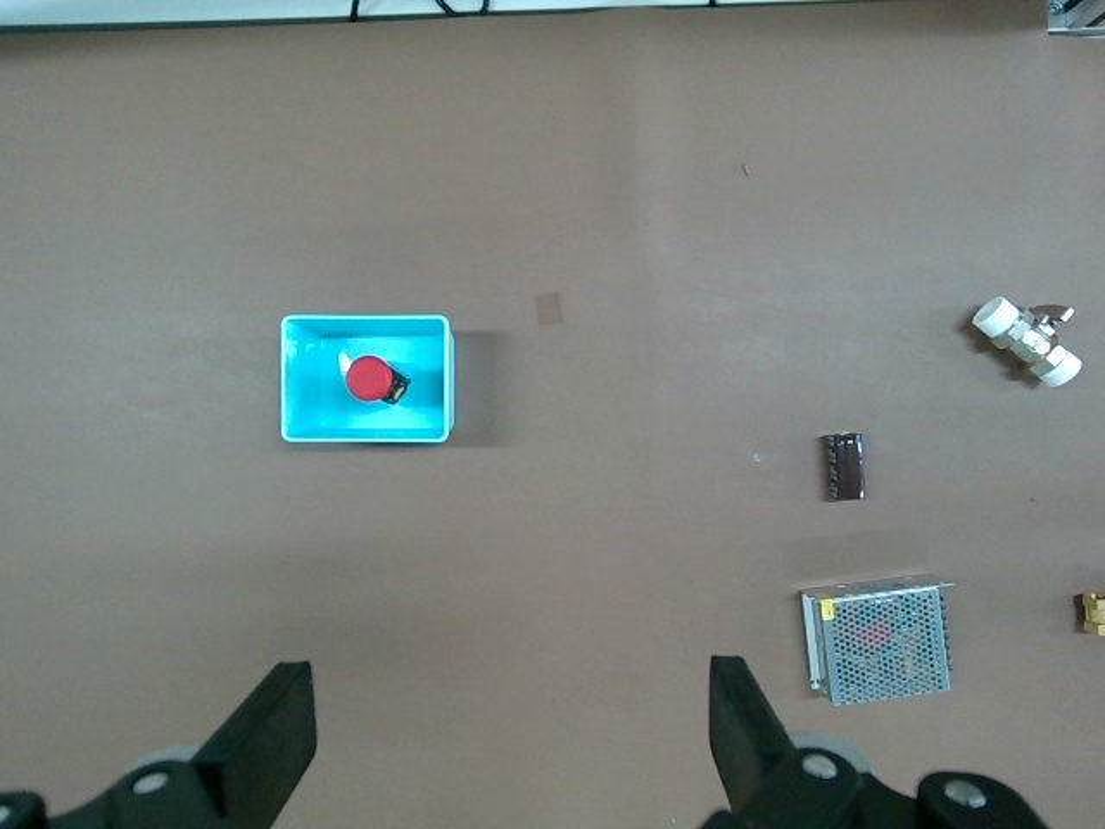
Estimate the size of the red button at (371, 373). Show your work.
Actual size: about 3.7 cm
Endpoints: (359, 398), (379, 358)
Size in pixels = sqrt((379 - 359)^2 + (398 - 358)^2) = 45 px
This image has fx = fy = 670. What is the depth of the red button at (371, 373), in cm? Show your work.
Distance from the camera = focal length * actual size / size in pixels = 670 * 3.7 / 45 = 55.1 cm
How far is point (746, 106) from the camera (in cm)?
63.4
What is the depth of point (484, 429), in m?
0.641
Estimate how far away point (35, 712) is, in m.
0.648
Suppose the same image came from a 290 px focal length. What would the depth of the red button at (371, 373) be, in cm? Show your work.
Distance from the camera = focal length * actual size / size in pixels = 290 * 3.7 / 45 = 23.8 cm
